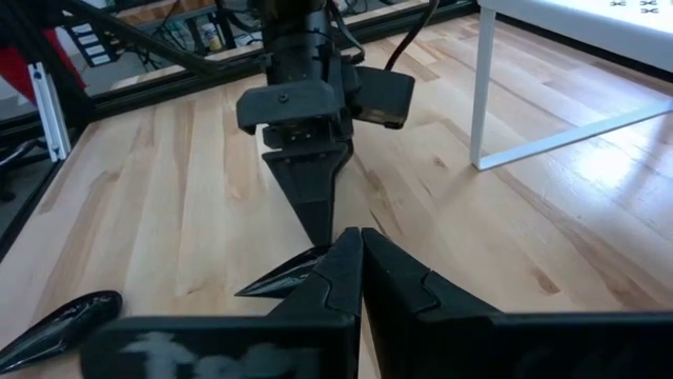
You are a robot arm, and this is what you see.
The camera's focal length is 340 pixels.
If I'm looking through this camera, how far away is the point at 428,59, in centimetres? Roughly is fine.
52 cm
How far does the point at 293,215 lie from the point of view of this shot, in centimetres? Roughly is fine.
32 cm
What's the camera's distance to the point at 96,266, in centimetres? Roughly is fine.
31 cm
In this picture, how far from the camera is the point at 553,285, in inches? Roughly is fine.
9 in
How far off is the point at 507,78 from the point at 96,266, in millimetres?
504 mm
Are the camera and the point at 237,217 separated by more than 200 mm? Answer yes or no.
yes
